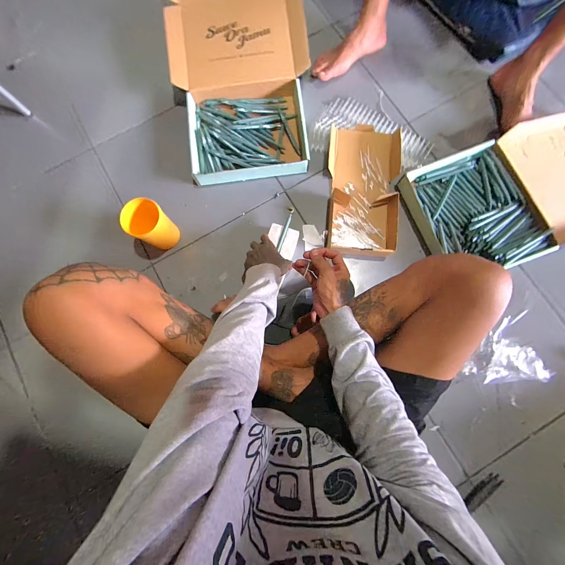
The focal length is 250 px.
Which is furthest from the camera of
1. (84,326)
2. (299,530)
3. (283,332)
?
(283,332)

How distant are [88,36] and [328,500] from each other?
5.481ft

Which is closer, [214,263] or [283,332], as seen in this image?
[283,332]

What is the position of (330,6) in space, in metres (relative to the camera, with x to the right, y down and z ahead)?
(0.134, -0.773, 0.696)

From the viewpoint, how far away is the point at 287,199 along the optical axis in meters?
0.67

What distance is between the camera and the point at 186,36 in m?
0.66

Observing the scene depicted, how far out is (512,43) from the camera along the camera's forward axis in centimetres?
64.2

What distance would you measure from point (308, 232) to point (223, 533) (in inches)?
22.46

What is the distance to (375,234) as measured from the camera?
0.64 metres

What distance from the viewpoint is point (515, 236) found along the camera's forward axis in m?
0.58

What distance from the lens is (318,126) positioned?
69.5cm

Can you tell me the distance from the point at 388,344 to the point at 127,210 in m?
0.59

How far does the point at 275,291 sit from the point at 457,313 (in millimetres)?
284

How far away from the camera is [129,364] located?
0.33 m

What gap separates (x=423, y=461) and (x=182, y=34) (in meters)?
1.05

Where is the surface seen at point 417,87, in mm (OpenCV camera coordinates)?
(429, -621, 790)

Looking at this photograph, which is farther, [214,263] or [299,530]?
[214,263]

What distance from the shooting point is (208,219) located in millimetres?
678

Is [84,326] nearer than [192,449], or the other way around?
[192,449]

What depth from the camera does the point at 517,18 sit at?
622 mm

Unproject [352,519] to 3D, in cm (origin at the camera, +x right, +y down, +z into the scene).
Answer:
(7.5, 25.3, 26.5)

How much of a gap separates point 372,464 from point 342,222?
0.51 metres

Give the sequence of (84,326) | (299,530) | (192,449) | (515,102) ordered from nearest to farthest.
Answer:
(192,449) → (299,530) → (84,326) → (515,102)
